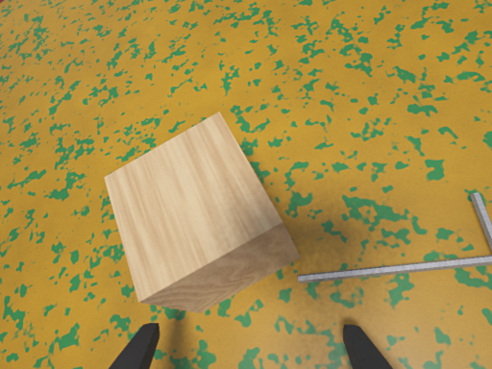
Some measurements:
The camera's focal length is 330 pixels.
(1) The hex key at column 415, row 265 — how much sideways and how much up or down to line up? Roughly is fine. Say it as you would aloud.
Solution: Seven centimetres to the right, then two centimetres up.
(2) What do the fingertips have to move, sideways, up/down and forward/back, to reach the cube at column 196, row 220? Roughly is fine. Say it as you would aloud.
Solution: Two centimetres to the left, then five centimetres up, then zero centimetres back.
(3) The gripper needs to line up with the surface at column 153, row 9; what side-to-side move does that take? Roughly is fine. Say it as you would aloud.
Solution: Eight centimetres to the left.
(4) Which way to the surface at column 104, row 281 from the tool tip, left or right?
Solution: Left.
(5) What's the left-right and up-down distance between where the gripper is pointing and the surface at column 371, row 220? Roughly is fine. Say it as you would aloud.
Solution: Five centimetres to the right, then three centimetres up.
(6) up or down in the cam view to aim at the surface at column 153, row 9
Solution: Up.
